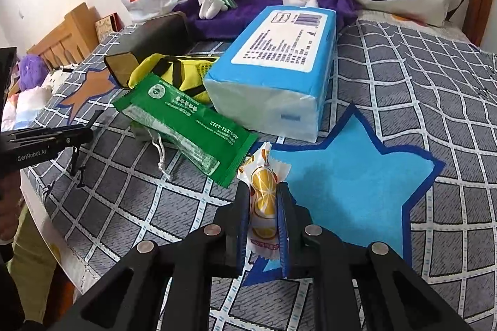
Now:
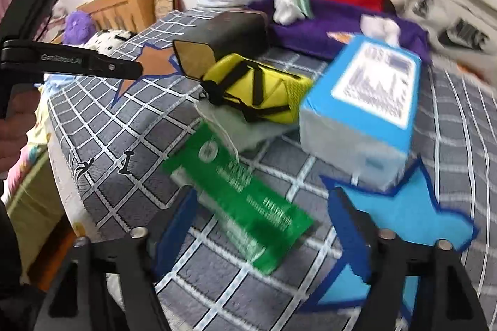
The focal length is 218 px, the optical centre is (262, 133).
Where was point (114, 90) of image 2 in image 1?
[66, 118]
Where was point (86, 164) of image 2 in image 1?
[49, 187]
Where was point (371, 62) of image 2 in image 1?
[276, 25]
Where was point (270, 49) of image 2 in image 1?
[195, 43]
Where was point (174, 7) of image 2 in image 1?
[114, 30]
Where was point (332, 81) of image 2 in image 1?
[234, 50]
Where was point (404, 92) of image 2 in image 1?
[310, 41]
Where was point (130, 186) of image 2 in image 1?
[86, 196]
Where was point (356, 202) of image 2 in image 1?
[284, 160]
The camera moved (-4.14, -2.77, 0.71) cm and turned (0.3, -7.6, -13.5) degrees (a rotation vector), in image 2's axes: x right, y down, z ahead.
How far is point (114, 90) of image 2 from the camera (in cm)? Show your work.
In image 1: (66, 118)
Lens distortion: too large to triangulate
Depth ≈ 29.4 cm
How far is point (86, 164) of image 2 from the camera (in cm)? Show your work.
In image 1: (49, 187)
Lens distortion: too large to triangulate
Depth ≈ 19.5 cm
